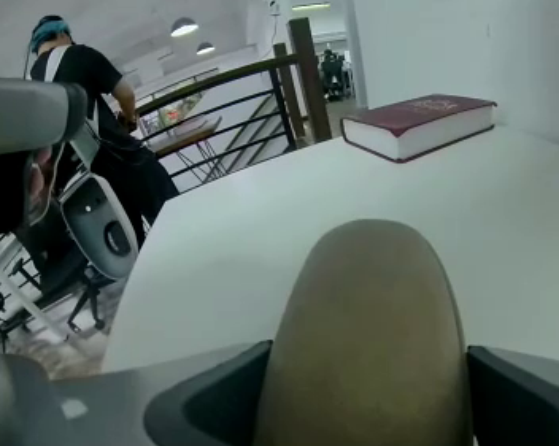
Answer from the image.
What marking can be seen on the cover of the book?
There is a small gold-toned design or lettering on the dark red cover.
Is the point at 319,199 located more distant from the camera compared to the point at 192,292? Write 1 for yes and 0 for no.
1
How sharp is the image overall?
The image is somewhat soft and grainy, with little fine detail in the background.
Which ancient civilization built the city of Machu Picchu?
The Inca built Machu Picchu, in what is now Peru.
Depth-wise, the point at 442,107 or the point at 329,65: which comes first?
the point at 442,107
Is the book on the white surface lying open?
No, it is closed.
